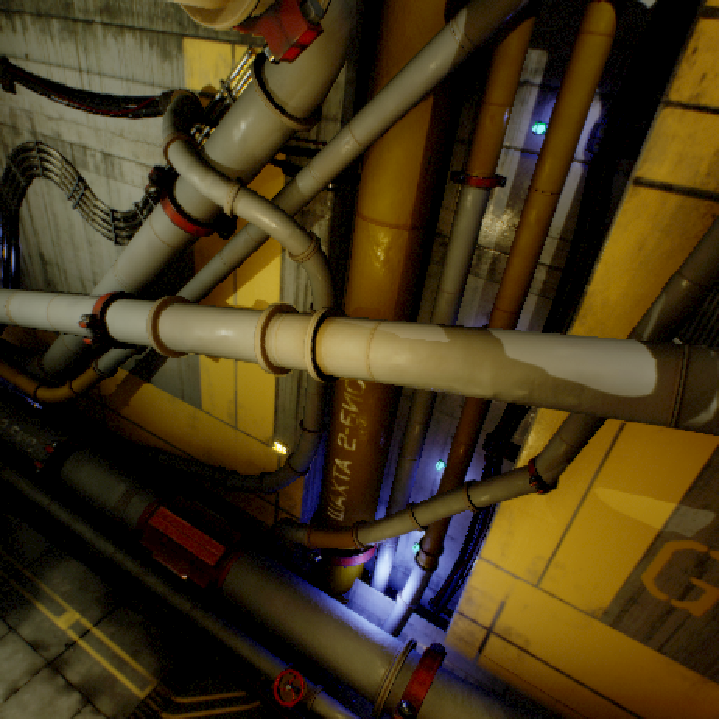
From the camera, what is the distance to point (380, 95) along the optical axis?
12.7 feet

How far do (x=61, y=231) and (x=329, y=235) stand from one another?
184 inches

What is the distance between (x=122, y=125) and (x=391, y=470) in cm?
522

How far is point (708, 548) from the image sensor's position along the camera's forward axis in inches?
166

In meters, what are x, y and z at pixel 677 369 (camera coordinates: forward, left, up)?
(2.81, -1.77, -0.07)

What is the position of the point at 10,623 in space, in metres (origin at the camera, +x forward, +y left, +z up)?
(6.05, 4.48, -3.39)

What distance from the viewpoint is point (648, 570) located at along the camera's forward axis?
180 inches

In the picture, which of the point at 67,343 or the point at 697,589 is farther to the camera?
the point at 67,343

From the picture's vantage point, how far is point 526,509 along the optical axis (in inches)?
197

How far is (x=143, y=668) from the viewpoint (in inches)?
228

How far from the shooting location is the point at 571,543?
488cm

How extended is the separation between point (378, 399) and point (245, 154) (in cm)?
262

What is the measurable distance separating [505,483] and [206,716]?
4.40 m

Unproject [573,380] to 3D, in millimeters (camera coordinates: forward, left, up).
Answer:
(3061, -1302, -140)

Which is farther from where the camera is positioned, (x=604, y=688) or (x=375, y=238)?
(x=604, y=688)

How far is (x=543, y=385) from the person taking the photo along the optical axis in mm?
3159

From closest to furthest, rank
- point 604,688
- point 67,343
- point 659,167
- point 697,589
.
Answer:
point 659,167 → point 697,589 → point 604,688 → point 67,343

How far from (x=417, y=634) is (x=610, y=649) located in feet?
7.92

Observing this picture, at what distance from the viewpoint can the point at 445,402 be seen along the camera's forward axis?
5.57 m

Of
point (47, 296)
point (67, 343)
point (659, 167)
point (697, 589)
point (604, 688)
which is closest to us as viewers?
point (659, 167)

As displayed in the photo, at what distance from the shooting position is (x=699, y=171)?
340 centimetres

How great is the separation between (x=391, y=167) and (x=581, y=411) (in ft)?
7.95

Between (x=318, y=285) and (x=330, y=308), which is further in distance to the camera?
(x=318, y=285)
